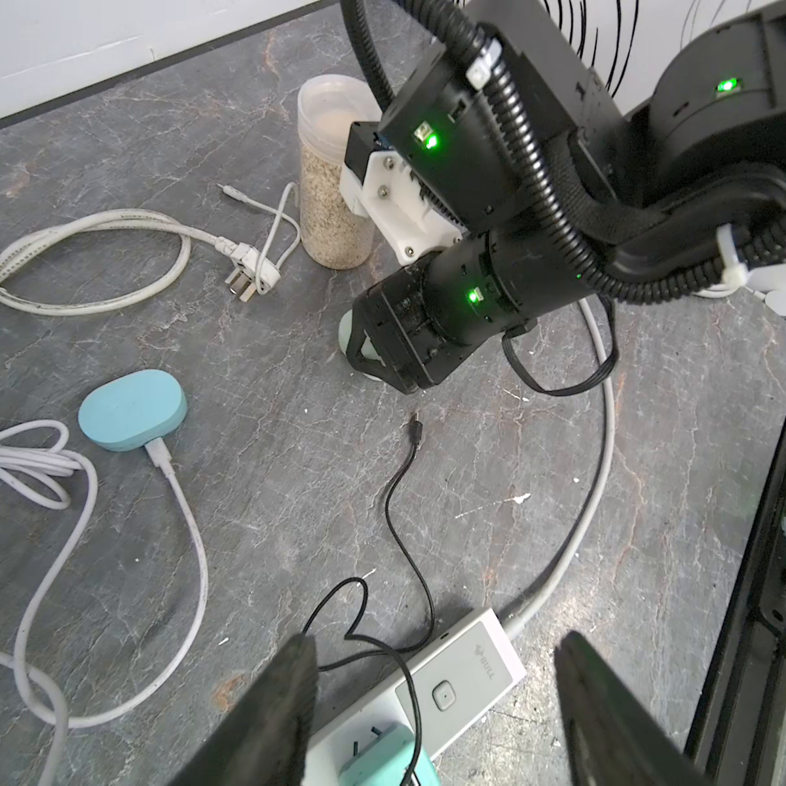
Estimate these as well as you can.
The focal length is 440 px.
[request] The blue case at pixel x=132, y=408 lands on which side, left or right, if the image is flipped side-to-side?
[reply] right
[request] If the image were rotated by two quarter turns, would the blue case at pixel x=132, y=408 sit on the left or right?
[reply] right
